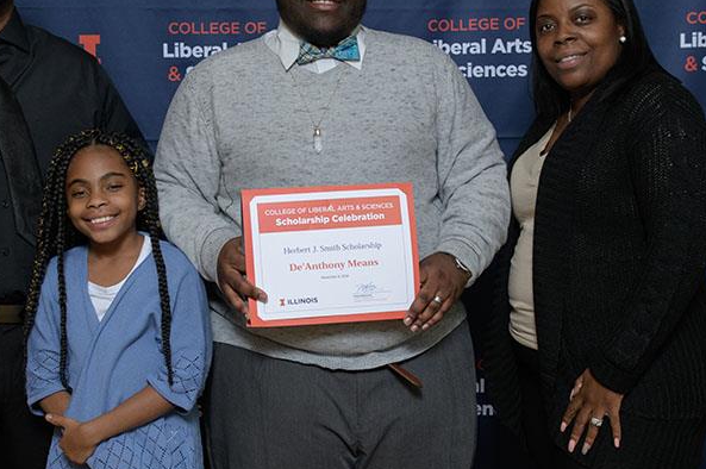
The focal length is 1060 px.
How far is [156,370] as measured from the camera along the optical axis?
6.61 ft

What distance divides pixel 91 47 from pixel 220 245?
1.06 metres

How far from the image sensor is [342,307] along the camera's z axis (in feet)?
6.14

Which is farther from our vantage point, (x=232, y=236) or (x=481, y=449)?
(x=481, y=449)

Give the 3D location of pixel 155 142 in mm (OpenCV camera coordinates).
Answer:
(-525, -245, 2799)

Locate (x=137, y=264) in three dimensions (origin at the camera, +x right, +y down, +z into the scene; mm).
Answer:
(-419, 59, 2046)

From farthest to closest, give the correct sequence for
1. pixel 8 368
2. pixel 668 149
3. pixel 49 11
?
pixel 49 11
pixel 8 368
pixel 668 149

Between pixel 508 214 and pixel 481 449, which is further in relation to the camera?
pixel 481 449

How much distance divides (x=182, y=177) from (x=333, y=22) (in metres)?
0.42

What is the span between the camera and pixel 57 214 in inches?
82.8

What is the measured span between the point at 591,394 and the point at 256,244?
665 millimetres

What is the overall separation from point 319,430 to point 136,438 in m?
0.36

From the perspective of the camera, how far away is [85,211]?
202 cm

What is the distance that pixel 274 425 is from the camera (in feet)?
6.49

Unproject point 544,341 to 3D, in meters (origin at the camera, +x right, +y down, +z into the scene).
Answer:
(0.36, 0.20, 2.03)

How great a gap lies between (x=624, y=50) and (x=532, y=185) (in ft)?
1.01

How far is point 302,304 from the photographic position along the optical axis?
1.86 metres

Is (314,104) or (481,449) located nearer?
(314,104)

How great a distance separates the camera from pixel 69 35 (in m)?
2.74

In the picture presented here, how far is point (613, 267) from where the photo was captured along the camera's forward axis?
194 cm

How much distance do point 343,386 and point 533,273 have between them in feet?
1.40

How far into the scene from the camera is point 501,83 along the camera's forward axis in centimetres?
278

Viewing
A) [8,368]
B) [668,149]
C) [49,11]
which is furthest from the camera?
[49,11]
